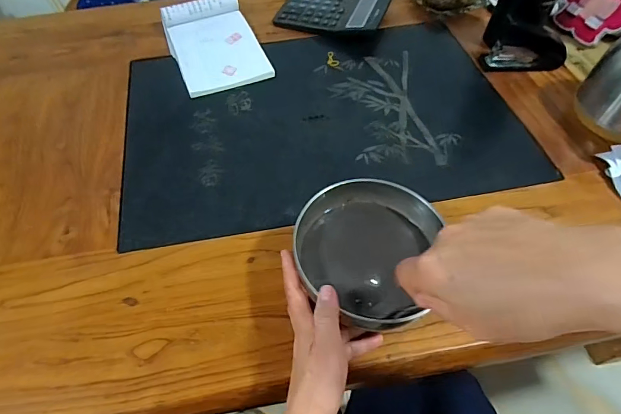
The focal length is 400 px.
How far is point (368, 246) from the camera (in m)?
0.40
